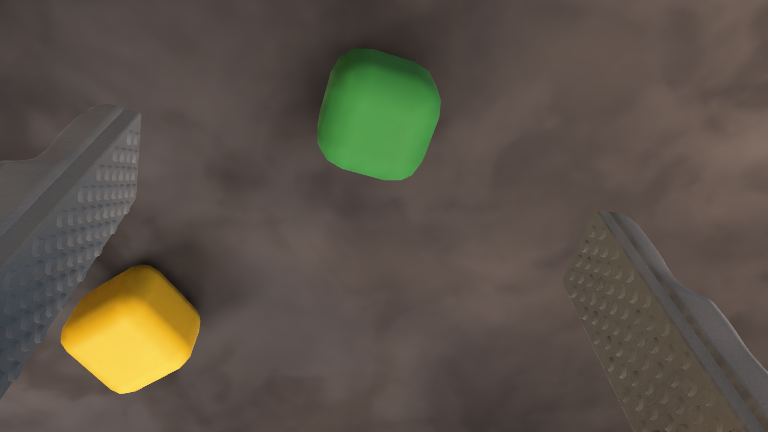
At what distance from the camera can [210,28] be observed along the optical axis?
189mm

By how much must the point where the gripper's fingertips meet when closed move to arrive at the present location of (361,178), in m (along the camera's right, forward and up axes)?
(-0.004, 0.070, 0.010)

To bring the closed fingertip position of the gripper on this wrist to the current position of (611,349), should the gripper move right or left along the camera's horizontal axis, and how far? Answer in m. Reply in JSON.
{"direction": "right", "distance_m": 0.051}

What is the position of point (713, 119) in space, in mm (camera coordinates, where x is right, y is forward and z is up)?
(110, 209, 32)

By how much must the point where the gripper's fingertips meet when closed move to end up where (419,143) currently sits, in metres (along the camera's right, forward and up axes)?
(0.013, 0.030, 0.018)

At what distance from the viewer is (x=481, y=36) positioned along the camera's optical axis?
19.3 cm

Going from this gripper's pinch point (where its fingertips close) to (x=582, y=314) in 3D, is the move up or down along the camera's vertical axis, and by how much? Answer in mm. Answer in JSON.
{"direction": "down", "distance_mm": 25}

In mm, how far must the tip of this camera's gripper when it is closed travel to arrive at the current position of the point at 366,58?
50

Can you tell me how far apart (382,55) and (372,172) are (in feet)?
0.112

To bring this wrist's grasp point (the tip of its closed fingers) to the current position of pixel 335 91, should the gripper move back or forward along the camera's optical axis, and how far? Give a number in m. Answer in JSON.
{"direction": "forward", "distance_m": 0.025}

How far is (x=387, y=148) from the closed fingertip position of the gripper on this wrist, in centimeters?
3.3

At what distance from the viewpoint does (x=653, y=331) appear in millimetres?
117

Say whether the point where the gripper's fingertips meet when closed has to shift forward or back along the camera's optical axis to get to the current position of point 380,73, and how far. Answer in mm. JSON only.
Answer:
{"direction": "forward", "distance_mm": 23}

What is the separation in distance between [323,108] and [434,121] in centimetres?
3.2

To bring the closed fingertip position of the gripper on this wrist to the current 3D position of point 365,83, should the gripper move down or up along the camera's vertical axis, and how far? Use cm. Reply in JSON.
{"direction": "up", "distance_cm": 3.3}

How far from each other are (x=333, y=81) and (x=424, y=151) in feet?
0.107

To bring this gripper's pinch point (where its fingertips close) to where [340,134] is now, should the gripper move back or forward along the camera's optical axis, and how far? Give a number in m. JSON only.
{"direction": "forward", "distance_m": 0.027}

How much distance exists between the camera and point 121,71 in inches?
7.66

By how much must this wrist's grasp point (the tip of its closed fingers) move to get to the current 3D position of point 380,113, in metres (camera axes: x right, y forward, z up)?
(0.002, 0.023, 0.025)

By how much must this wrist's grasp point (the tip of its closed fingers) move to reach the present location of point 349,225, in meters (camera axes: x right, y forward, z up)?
(-0.009, 0.079, -0.006)
